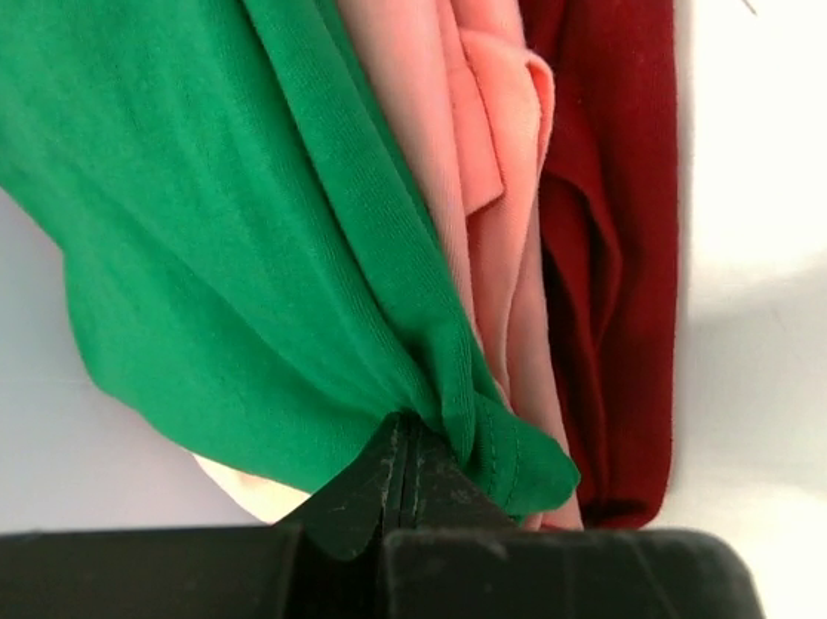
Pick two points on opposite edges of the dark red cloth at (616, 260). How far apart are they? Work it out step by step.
Physical span ~ 2.8 cm
Opposite edges: (546, 265), (677, 257)
Span in pixels = sqrt((677 - 546)**2 + (265 - 257)**2) = 131 px
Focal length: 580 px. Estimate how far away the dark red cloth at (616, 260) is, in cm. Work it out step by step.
Depth = focal length * physical span / span in pixels = 580 * 2.8 / 131 = 12.4 cm
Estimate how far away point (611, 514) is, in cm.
14.9
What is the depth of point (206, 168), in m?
0.14
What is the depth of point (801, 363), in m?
0.12
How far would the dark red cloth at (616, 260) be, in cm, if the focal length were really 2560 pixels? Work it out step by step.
Depth = focal length * physical span / span in pixels = 2560 * 2.8 / 131 = 54.7 cm
